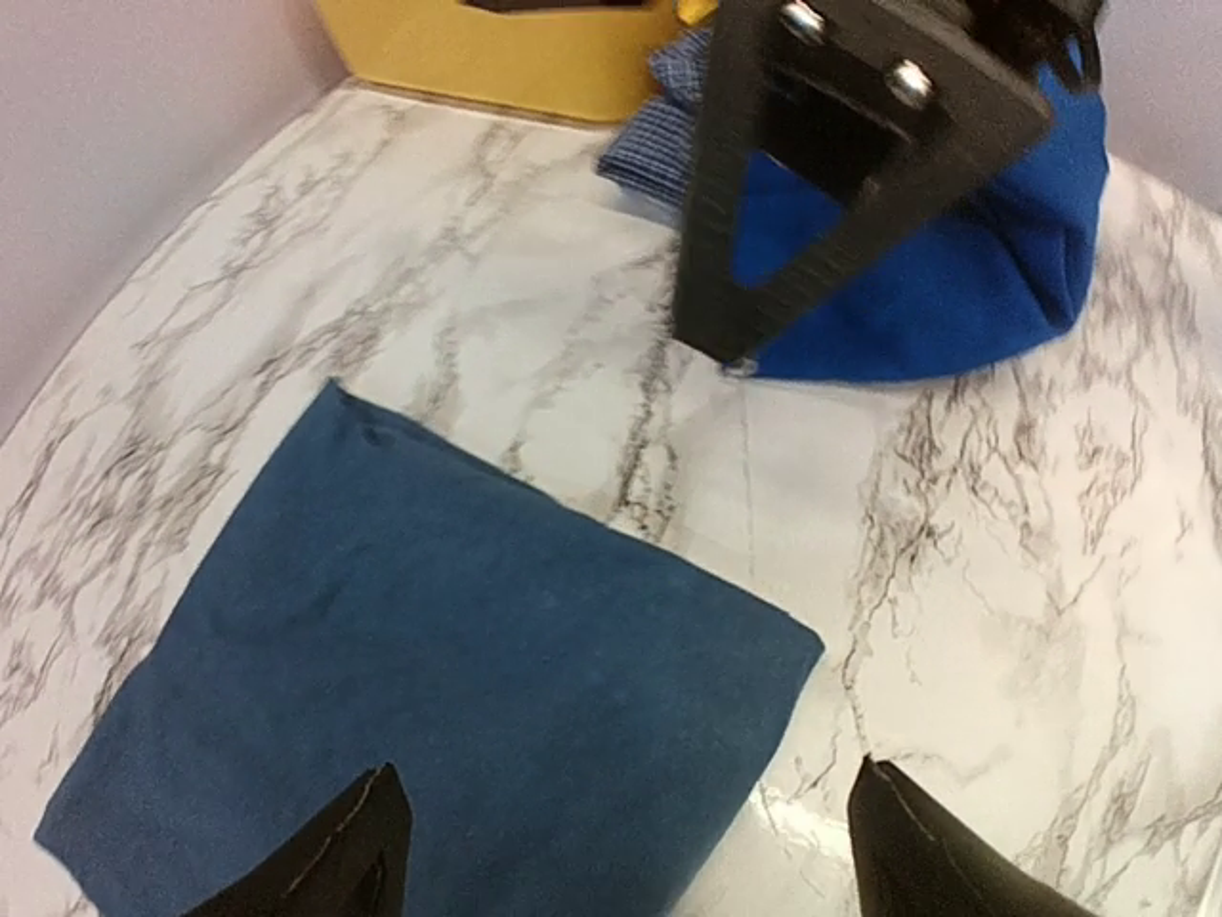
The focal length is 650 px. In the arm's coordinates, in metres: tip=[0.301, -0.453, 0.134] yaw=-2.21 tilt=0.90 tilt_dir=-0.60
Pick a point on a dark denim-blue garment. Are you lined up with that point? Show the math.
Dark denim-blue garment: at (575, 698)
Spot straight below the gripper: (647, 790)
Offset right in the picture: about -0.023 m
Offset up in the picture: about 0.030 m
Picture right, in the arm's axes = (cos(yaw), sin(yaw)) = (cos(-2.21), sin(-2.21)) = (-0.597, -0.803)
Picture up, in the arm's axes = (-sin(yaw), cos(yaw)) = (0.803, -0.597)
Move = offset right * picture right + offset up * picture up = -0.023 * (-0.597, -0.803) + 0.030 * (0.803, -0.597) = (0.038, 0.001) m
Goal = tip + move = (0.301, -0.453) + (0.038, 0.001) = (0.339, -0.452) m
Distance to move = sqrt(0.038^2 + 0.001^2) = 0.038 m
Lined up (within 0.02 m)? 0.038 >= 0.02, so no
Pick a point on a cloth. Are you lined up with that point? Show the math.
Cloth: at (990, 281)
Spot straight below the gripper: (647, 790)
Offset right in the picture: about 0.154 m
Offset up in the picture: about 0.184 m
Picture right, in the arm's axes = (cos(yaw), sin(yaw)) = (cos(-2.21), sin(-2.21)) = (-0.597, -0.803)
Picture up, in the arm's axes = (-sin(yaw), cos(yaw)) = (0.803, -0.597)
Move = offset right * picture right + offset up * picture up = 0.154 * (-0.597, -0.803) + 0.184 * (0.803, -0.597) = (0.056, -0.234) m
Goal = tip + move = (0.301, -0.453) + (0.056, -0.234) = (0.357, -0.687) m
Distance to move = sqrt(0.056^2 + (-0.234)^2) = 0.241 m
Lined up (within 0.02 m)? 0.241 >= 0.02, so no
